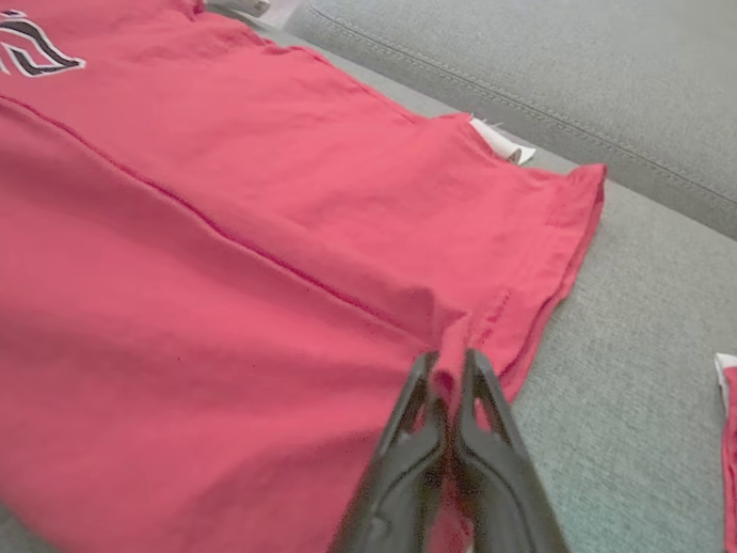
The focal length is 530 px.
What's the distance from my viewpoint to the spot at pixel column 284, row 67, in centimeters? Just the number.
28.5
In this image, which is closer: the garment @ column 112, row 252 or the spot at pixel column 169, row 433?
spot at pixel column 169, row 433
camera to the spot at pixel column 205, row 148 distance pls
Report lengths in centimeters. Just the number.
21.7
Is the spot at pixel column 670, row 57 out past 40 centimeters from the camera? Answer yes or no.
Yes.
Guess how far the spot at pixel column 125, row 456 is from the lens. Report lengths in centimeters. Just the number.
12.6
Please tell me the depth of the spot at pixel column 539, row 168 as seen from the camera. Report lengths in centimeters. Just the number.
25.5
